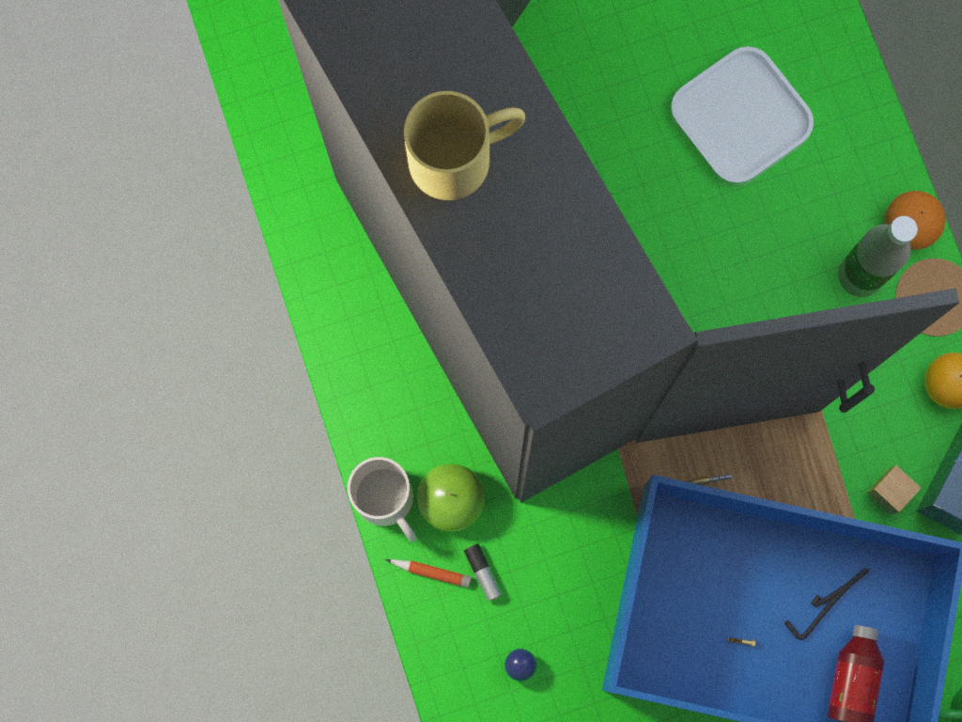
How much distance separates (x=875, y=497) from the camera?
2112 mm

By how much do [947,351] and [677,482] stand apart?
42.2 cm

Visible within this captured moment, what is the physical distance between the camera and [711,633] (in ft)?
6.853

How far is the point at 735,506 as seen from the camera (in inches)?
81.31

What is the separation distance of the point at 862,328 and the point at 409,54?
0.486 meters

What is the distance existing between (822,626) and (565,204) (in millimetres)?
820

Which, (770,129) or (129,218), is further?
(129,218)

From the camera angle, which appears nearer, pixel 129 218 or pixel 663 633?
pixel 663 633

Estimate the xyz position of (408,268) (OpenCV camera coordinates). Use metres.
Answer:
(-0.078, -0.100, 1.813)

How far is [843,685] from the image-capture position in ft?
6.661

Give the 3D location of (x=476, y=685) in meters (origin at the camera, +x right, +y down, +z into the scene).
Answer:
(-0.005, 0.402, 2.083)

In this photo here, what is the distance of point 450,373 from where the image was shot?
6.732 ft

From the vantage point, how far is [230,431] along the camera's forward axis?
9.619 feet

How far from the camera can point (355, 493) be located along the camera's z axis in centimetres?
210.5

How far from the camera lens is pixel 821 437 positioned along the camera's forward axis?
2.134 meters

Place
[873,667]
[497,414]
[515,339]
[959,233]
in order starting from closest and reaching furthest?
[515,339]
[497,414]
[873,667]
[959,233]

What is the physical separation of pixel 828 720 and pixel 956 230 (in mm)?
915
